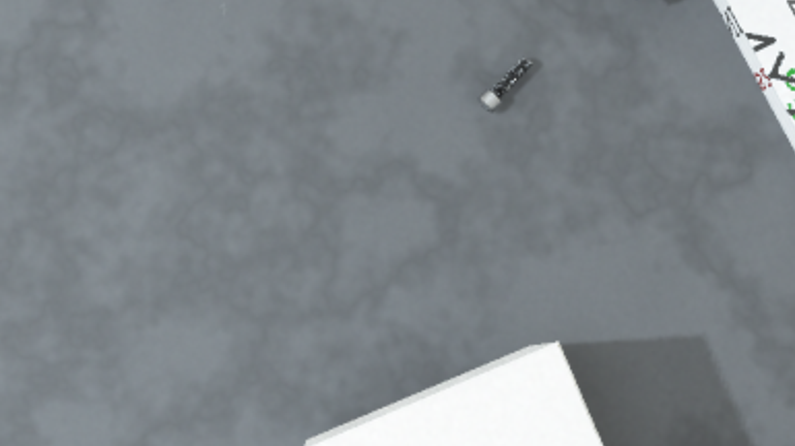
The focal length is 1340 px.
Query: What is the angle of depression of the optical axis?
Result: 83 deg.
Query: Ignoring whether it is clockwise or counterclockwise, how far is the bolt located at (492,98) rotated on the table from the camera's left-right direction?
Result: 46 deg.
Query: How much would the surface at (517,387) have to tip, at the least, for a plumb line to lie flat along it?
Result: 90 deg.
